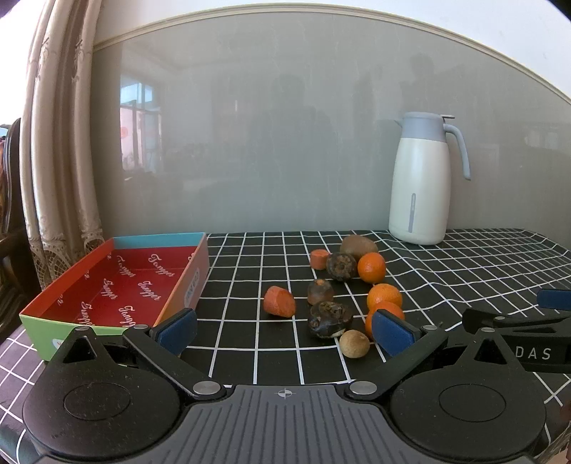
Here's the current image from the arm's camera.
Question: Is the camera closer to the spot at (291, 157) than to the spot at (103, 351)? Return JSON.
Answer: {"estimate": false}

